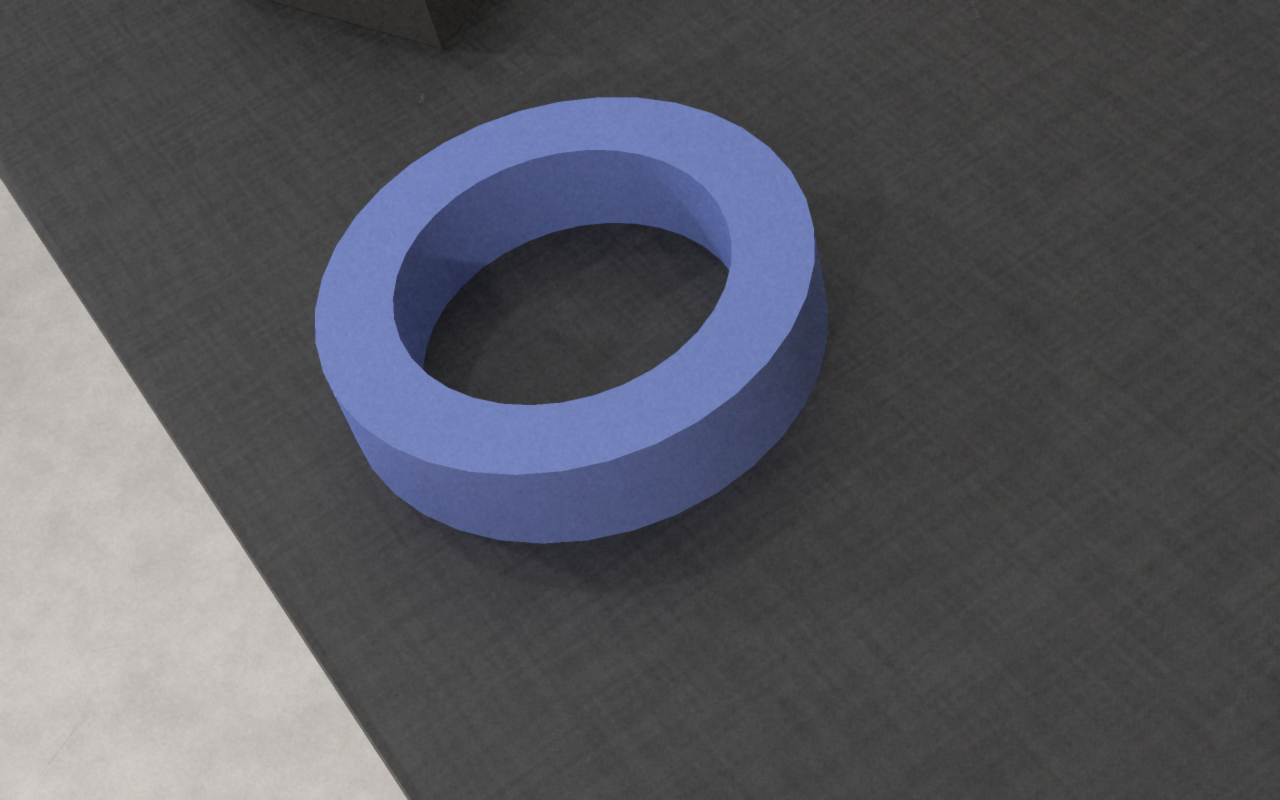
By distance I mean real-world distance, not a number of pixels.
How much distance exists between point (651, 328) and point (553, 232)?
0.043 meters

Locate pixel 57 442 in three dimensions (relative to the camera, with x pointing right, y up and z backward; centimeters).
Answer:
(-51.0, -3.7, -165.8)

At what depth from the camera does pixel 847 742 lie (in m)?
0.355

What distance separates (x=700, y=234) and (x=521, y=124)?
5.0 centimetres

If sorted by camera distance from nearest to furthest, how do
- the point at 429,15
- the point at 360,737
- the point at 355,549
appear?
the point at 355,549
the point at 429,15
the point at 360,737

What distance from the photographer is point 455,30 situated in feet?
1.685

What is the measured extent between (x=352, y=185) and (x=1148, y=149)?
0.196 meters

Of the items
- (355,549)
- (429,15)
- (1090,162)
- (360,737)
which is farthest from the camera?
(360,737)

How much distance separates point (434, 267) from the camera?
44.0cm

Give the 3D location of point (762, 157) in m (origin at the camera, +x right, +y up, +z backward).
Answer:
(0.027, 0.054, -0.425)

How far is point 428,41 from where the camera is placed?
512mm

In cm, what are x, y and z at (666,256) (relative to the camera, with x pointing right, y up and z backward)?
(0.6, 3.4, -44.5)

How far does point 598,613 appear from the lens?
384 millimetres

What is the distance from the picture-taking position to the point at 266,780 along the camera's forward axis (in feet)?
4.574

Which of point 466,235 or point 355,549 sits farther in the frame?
point 466,235

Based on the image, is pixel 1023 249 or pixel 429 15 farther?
pixel 429 15

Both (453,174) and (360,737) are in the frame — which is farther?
(360,737)

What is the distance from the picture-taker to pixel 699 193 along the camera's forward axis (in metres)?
0.428

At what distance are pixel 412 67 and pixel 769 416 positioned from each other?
0.560ft

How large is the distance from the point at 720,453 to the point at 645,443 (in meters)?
0.020

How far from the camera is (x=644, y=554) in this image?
392mm

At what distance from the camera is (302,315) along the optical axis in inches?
17.97

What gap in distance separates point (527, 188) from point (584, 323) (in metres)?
0.036
